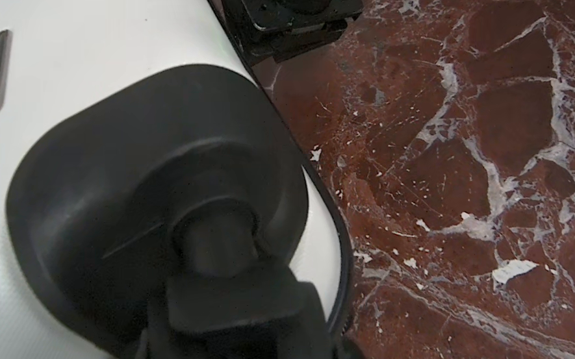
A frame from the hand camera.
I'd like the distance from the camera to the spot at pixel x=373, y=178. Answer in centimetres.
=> roughly 36 centimetres
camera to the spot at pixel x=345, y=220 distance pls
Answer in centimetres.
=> roughly 35 centimetres
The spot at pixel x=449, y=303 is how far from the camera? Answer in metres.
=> roughly 0.31 metres
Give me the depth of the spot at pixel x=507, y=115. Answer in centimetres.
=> roughly 36 centimetres
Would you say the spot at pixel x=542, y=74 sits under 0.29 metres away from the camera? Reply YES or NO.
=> NO
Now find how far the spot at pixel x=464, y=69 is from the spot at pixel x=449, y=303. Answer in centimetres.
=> roughly 19 centimetres
